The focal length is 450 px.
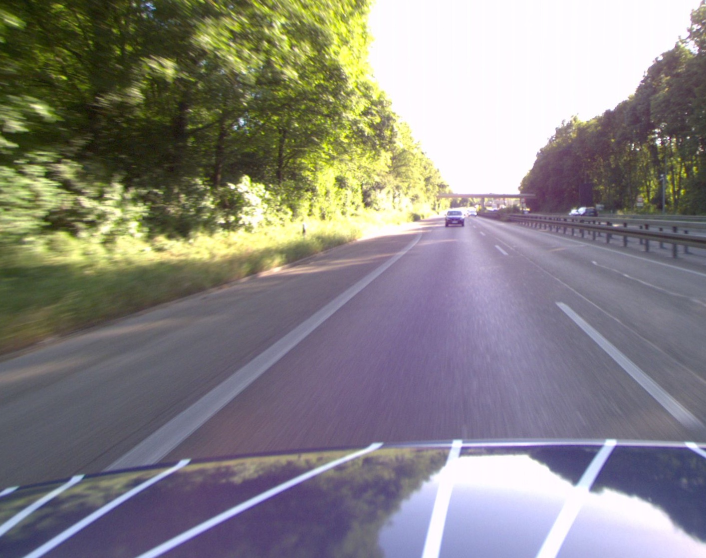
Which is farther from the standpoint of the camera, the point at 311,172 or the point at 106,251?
the point at 311,172

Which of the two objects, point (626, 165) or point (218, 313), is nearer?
point (218, 313)

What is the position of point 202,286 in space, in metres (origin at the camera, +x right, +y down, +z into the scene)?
(-2.90, 0.06, 10.46)

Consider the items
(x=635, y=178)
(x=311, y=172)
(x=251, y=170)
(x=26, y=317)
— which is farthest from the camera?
(x=635, y=178)

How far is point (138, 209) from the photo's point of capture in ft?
47.4

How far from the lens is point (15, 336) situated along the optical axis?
6908mm

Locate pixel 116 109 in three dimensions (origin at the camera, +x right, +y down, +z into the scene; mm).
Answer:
(-6821, -5185, 15028)

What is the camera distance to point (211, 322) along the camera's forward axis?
26.7ft

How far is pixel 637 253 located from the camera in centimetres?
1394

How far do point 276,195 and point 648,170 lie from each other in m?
52.3

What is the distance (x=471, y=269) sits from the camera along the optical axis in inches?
476

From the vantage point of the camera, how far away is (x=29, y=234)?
11291mm

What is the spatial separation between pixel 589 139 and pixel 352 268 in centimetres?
6607

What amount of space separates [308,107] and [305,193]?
952cm

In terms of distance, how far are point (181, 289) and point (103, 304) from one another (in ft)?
5.22

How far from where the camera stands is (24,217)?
12993mm

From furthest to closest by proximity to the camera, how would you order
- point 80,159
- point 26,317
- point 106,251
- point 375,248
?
1. point 375,248
2. point 80,159
3. point 106,251
4. point 26,317

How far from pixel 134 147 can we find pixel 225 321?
12.1 meters

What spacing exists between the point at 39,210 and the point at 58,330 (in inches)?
219

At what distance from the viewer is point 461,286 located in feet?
31.9

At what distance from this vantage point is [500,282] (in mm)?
10009

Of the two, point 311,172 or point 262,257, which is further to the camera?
point 311,172

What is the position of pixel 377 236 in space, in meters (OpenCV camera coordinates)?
(1.81, -2.76, 29.22)
